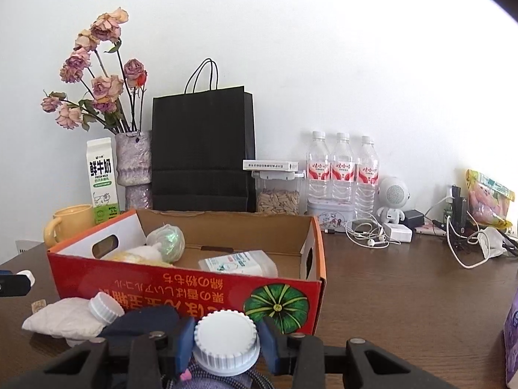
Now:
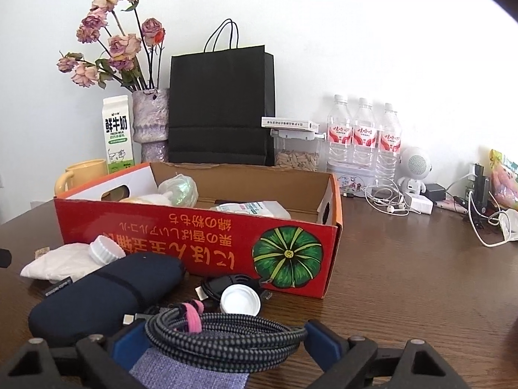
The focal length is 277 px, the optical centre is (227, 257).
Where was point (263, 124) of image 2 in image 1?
[244, 167]
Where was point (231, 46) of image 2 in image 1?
[211, 87]
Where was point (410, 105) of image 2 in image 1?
[386, 135]
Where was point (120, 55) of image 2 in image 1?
[104, 98]
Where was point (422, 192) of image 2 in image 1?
[401, 220]
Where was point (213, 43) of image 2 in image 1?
[194, 84]
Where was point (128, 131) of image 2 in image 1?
[112, 174]
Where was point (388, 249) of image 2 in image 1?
[370, 286]
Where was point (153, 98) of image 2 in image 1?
[136, 140]
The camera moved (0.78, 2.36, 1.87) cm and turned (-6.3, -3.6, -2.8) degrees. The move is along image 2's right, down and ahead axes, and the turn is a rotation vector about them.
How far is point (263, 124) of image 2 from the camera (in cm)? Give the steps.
In image 1: (244, 167)
Lens distortion: too large to triangulate
Estimated depth ≈ 50.7 cm
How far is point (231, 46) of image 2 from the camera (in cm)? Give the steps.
In image 1: (211, 87)
Lens distortion: too large to triangulate
Estimated depth ≈ 57.5 cm
